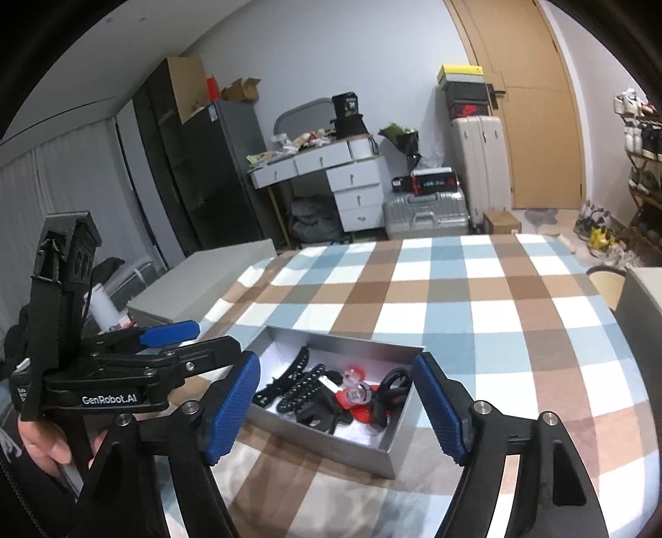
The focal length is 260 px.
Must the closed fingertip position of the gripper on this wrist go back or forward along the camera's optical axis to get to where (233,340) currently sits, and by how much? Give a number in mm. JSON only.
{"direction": "forward", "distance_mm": 22}

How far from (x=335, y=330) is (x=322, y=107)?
6.433 feet

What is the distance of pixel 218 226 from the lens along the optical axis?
212.0cm

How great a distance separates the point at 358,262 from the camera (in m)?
0.514

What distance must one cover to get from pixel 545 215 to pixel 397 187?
1249 mm

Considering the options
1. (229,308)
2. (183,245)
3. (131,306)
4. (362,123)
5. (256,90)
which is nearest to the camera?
(229,308)

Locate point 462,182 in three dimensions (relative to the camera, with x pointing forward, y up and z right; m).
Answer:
(1.381, 0.666, 0.788)

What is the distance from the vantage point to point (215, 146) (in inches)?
64.71

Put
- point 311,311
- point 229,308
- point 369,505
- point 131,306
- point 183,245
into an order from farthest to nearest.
point 183,245
point 131,306
point 229,308
point 311,311
point 369,505

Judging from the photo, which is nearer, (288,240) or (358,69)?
(358,69)

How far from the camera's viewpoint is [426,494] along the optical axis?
5.45 inches

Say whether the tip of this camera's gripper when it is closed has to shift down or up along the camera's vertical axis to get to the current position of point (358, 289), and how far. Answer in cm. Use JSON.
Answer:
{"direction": "up", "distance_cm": 3.4}

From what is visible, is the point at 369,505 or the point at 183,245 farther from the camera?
the point at 183,245

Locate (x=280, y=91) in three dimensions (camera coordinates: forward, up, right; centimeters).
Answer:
(168.2, 168.8, -49.3)

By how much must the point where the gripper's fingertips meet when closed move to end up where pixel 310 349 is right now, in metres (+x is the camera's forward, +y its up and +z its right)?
(0.141, -0.030, -0.031)

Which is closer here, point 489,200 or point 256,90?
point 489,200

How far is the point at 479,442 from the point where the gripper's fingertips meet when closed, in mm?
85

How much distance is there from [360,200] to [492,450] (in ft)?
5.552

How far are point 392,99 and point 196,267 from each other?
179.0cm

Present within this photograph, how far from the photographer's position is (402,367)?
201 mm

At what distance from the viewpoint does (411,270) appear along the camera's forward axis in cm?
43.3

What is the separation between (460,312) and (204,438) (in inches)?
12.63

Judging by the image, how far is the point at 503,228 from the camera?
1.085 metres

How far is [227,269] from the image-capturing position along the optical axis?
1.873 ft

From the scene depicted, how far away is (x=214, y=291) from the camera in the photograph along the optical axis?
1.677 ft

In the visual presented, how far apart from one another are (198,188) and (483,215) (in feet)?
7.531

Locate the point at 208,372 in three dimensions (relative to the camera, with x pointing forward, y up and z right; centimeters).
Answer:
(32.8, -12.6, -19.1)
